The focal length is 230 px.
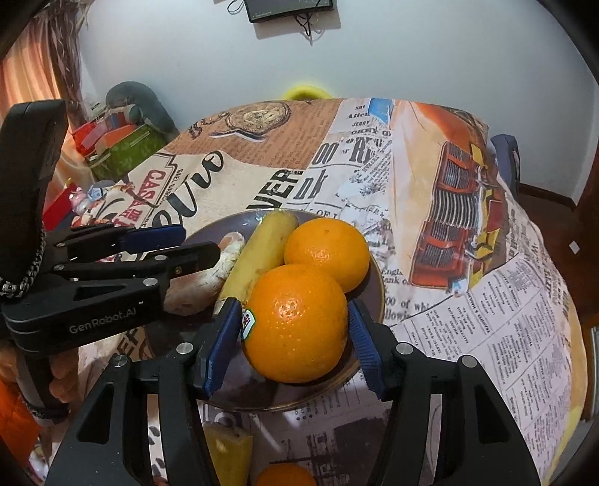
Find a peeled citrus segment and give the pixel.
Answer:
(213, 269)

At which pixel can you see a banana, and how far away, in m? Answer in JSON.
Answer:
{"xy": [262, 247], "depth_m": 0.177}

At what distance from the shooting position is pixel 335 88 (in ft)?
3.05

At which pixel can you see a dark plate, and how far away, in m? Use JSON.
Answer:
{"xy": [202, 236], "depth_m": 0.225}

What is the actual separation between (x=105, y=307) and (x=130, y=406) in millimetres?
40

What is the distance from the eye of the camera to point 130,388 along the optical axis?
1.96 inches

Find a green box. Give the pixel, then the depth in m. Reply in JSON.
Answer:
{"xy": [124, 153], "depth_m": 1.024}

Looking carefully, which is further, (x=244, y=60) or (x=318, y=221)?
(x=244, y=60)

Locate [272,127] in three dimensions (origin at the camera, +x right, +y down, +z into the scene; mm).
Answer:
(-37, -221, 384)

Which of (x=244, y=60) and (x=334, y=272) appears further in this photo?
(x=244, y=60)

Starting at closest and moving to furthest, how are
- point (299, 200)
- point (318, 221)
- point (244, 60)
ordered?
point (318, 221), point (299, 200), point (244, 60)

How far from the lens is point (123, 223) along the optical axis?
282mm

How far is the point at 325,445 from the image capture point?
102 millimetres

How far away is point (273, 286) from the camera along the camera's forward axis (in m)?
0.10

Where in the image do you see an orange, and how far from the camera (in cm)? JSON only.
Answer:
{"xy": [328, 251], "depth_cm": 15.0}

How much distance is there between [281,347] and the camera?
9.2 centimetres

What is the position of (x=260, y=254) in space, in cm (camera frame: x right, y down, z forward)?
(-2.4, 0.5, 17.2)

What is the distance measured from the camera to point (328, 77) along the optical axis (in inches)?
35.02

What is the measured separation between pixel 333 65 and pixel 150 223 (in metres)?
1.08

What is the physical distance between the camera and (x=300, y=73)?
903 mm

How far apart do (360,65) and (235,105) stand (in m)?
0.71

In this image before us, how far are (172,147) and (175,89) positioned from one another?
1105mm
